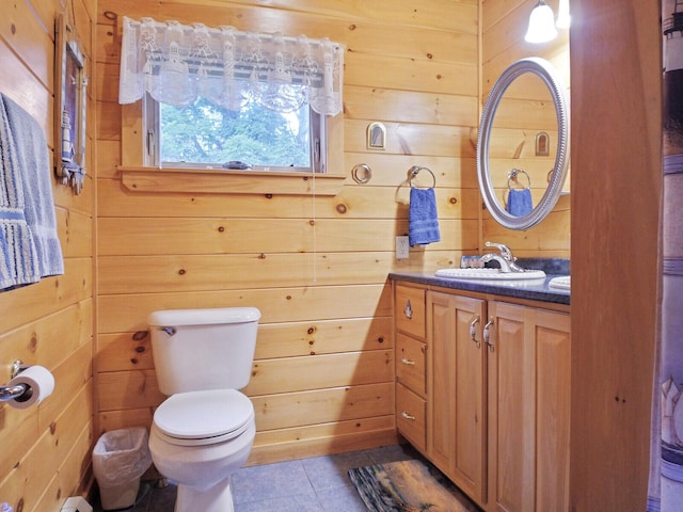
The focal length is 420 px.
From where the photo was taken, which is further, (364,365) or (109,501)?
(364,365)

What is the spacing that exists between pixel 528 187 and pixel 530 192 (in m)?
0.03

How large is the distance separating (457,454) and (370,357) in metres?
0.67

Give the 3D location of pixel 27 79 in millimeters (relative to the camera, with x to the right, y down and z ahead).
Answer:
(-838, -471, 1114)

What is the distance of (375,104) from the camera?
85.8 inches

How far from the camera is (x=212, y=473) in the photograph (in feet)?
4.43

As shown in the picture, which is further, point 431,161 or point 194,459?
point 431,161

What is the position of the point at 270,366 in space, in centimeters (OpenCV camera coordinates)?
(-35, 54, 204)

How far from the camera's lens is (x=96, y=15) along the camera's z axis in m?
1.83

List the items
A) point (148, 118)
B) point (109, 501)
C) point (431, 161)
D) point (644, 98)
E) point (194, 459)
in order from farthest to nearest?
point (431, 161), point (148, 118), point (109, 501), point (194, 459), point (644, 98)

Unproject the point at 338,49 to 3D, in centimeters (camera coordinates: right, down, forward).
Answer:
(-1, -101, 205)

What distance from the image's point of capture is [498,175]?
2119 mm

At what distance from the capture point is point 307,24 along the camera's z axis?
2076mm

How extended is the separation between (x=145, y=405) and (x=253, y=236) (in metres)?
0.91

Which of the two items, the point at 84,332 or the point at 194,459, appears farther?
the point at 84,332

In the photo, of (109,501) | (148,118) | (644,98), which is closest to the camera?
(644,98)

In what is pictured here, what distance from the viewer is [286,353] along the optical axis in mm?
2057

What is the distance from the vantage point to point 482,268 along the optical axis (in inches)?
81.1

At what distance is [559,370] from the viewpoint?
113 cm

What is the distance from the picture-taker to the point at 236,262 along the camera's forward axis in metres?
1.99

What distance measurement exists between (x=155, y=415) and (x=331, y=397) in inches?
35.7

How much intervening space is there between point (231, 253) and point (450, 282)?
1023 millimetres

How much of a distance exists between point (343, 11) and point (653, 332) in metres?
2.16
